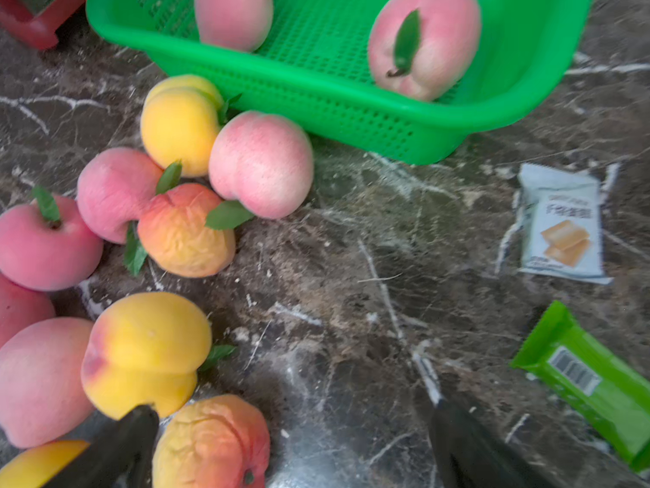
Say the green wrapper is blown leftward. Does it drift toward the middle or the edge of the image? The middle.
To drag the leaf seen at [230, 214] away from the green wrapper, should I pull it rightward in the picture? No.
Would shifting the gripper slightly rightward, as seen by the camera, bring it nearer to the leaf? No.
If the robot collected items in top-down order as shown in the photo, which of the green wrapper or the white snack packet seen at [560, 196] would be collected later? The green wrapper.
